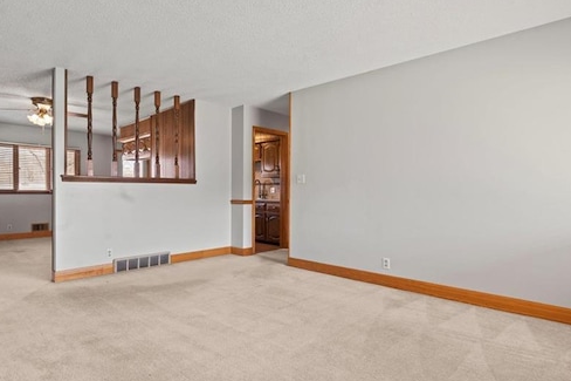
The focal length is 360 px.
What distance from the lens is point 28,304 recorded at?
3.14m

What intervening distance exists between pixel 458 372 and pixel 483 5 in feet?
8.62

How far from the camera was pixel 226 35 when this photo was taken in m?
3.29

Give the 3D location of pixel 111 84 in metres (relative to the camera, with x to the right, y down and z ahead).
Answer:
(-2.36, -1.43, 4.66)

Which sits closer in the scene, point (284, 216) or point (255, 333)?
point (255, 333)

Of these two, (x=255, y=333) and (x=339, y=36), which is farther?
(x=339, y=36)

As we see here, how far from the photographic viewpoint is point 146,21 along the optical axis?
2.97m

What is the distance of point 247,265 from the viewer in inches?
201

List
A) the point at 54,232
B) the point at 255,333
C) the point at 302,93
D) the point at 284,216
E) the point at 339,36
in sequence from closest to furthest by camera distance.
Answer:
the point at 255,333, the point at 339,36, the point at 54,232, the point at 302,93, the point at 284,216

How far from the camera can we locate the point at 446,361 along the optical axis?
7.72ft

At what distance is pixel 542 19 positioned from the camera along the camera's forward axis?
3.19m

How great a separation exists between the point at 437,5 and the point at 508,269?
2.36 m

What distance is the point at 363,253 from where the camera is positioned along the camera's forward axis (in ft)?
14.5

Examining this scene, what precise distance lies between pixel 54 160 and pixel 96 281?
59.6 inches

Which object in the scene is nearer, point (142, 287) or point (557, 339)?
point (557, 339)

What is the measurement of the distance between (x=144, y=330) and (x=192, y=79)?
124 inches

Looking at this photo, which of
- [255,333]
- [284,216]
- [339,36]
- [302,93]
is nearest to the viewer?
[255,333]

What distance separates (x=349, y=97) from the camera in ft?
15.0

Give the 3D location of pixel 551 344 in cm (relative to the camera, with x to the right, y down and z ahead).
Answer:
(188, 109, 272)

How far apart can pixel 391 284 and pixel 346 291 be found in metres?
0.57

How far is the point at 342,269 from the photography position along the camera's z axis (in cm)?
460

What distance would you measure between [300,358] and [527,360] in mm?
1454

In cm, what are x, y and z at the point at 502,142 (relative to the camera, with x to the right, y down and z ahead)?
(197, -44, 350)
